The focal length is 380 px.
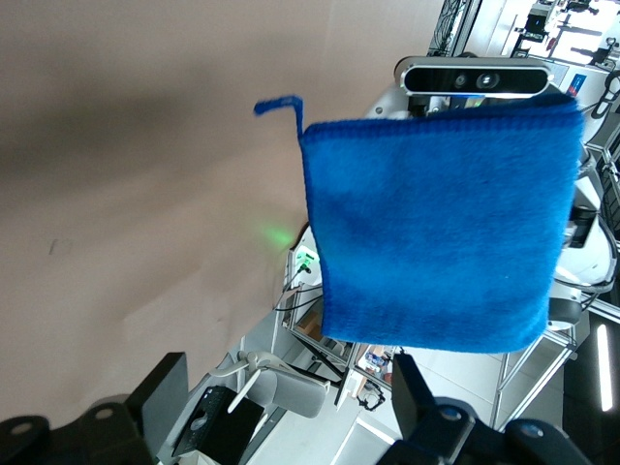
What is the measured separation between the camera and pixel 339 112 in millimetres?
959

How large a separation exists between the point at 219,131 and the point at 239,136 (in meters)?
0.054

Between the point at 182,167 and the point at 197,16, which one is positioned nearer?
the point at 197,16

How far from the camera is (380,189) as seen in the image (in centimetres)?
20.5

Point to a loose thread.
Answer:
(280, 106)

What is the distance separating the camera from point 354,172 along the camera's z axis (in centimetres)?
20.5

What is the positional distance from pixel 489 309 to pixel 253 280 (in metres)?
0.746

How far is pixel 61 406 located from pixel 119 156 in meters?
0.382

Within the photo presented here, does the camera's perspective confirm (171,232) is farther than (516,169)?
Yes

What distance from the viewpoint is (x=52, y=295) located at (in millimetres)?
464

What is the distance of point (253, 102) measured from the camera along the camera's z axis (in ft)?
2.129

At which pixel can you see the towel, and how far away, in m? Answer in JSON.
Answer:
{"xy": [436, 222], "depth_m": 0.204}

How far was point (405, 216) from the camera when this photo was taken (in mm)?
206

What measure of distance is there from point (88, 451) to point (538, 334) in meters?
0.231

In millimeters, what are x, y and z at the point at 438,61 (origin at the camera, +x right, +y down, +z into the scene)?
(95, -133, 284)

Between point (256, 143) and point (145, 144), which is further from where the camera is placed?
point (256, 143)

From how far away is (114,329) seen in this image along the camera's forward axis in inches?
22.80

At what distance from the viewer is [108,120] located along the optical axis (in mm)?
437

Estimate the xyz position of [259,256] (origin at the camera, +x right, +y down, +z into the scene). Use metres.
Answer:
(-0.128, 0.047, 0.896)
